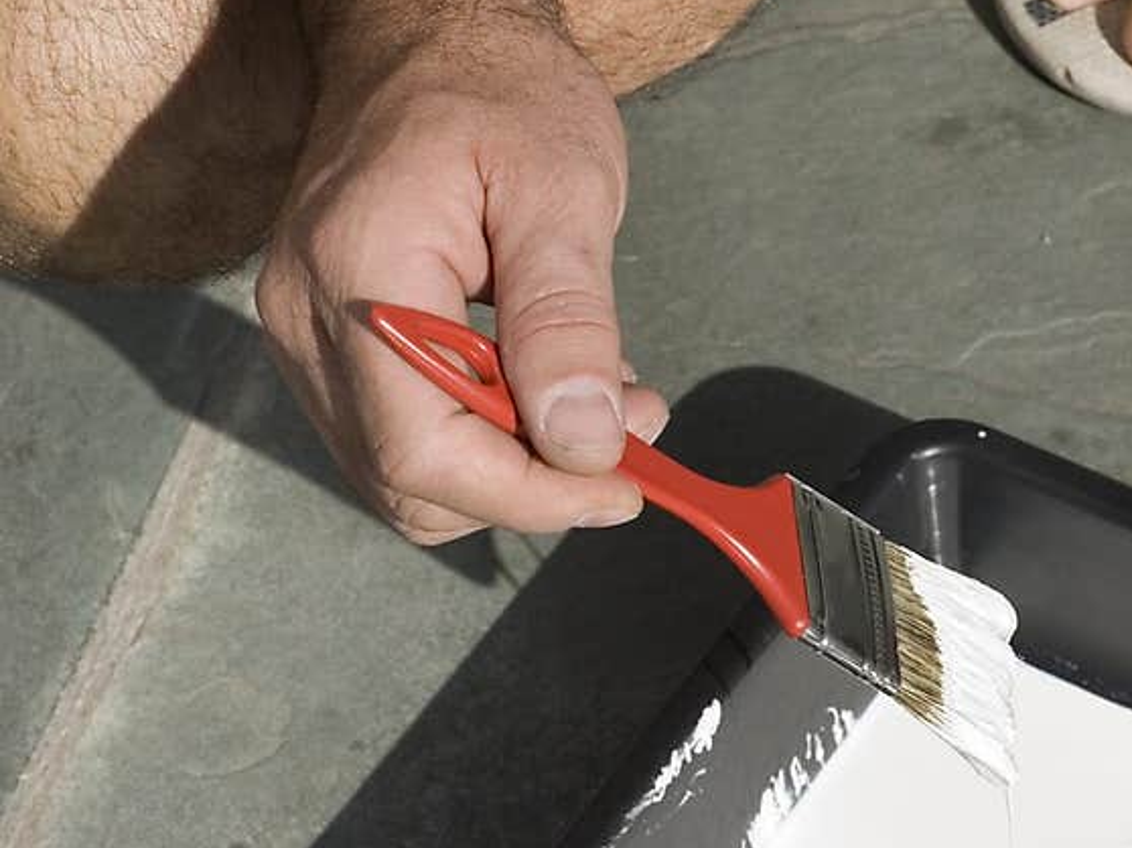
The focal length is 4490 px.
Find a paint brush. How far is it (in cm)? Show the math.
Pixel: (794, 562)
Edge pixels: (372, 305), (1013, 698)
Size in the image = √((1013 − 372)² + (698 − 305)²) = 752 px
Physical size ≈ 18.1 cm
Distance from the camera = focal length × physical size ÷ size in the image = 4490 × 18.1 ÷ 752 = 108.1 cm
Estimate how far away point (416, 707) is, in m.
1.272
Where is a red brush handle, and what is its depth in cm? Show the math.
Pixel: (648, 467)
Edge pixels: (366, 311), (806, 581)
Size in the image = √((806 − 366)² + (581 − 311)²) = 516 px
Physical size ≈ 11.9 cm
Distance from the camera = focal length × physical size ÷ size in the image = 4490 × 11.9 ÷ 516 = 103.5 cm
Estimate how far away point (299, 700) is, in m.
1.277
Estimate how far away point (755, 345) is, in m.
1.346
